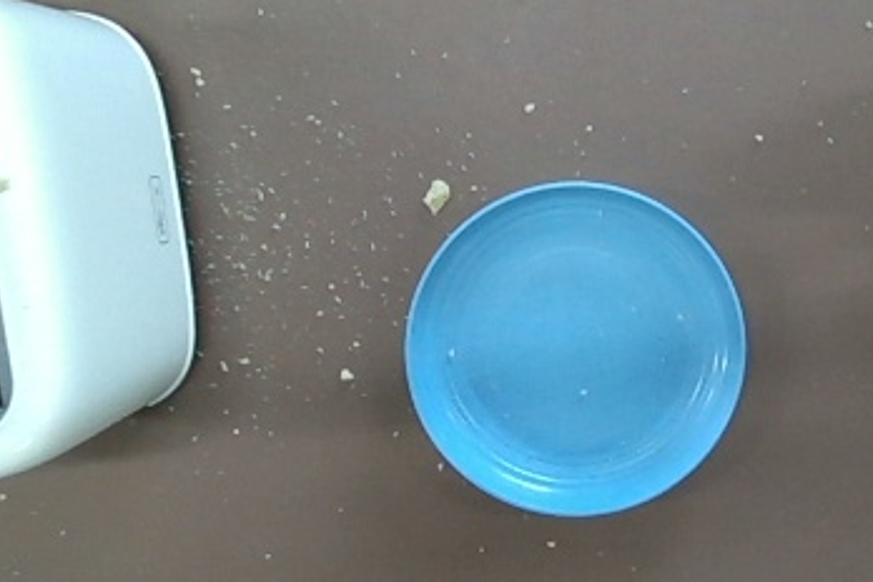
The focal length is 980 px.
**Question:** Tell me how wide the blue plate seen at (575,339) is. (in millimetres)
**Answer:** That'd be about 199 millimetres.

